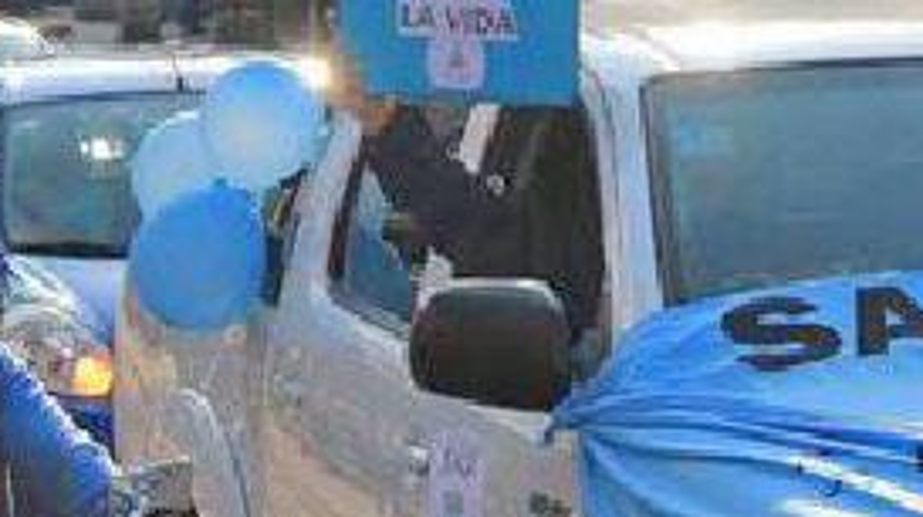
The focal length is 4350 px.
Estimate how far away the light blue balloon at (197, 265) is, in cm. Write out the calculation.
Edge pixels: (198, 186), (198, 332)
True size ~ 27.6 cm
Size in pixels = 332 - 186 = 146 px
Depth = focal length * true size / size in pixels = 4350 * 27.6 / 146 = 822.3 cm
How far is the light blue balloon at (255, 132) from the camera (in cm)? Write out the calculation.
Edge pixels: (261, 56), (261, 193)
True size ~ 25.3 cm
Size in pixels = 193 - 56 = 137 px
Depth = focal length * true size / size in pixels = 4350 * 25.3 / 137 = 803.3 cm
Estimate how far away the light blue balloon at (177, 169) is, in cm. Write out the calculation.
Edge pixels: (130, 181), (206, 143)
True size ~ 17.0 cm
Size in pixels = sqrt((206 - 130)**2 + (181 - 143)**2) = 85 px
Depth = focal length * true size / size in pixels = 4350 * 17.0 / 85 = 870.0 cm
